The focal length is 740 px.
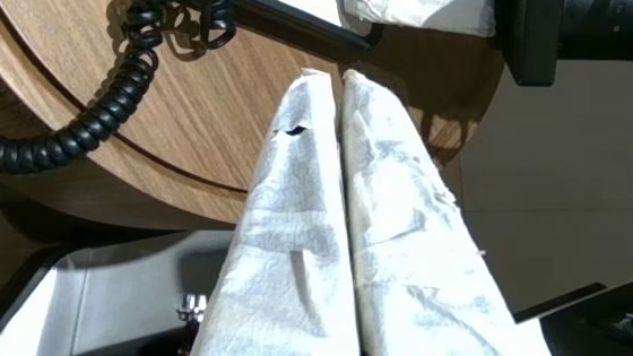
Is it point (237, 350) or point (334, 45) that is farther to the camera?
point (334, 45)

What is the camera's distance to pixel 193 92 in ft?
1.222

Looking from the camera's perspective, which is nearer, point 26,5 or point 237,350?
point 237,350

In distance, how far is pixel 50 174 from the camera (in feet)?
1.175

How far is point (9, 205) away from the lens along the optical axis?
98.4 centimetres

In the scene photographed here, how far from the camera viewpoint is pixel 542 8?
33.1 cm

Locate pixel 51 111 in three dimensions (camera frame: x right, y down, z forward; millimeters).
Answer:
(-116, -29, 316)

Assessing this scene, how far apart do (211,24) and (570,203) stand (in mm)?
981

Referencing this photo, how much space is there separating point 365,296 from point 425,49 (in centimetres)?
40.7

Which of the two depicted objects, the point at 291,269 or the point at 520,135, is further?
the point at 520,135

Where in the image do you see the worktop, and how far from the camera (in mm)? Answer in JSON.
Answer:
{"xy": [74, 10], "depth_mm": 331}

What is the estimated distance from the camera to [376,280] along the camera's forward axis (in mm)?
95

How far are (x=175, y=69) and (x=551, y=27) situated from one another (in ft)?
0.590

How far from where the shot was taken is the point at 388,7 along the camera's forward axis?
371 millimetres

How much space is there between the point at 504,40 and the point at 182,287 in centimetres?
53.4

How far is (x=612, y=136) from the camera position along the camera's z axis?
1.144m

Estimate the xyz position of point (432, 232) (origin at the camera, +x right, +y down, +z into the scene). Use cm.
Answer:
(1.6, 0.7, 10.3)

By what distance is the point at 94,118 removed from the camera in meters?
0.312
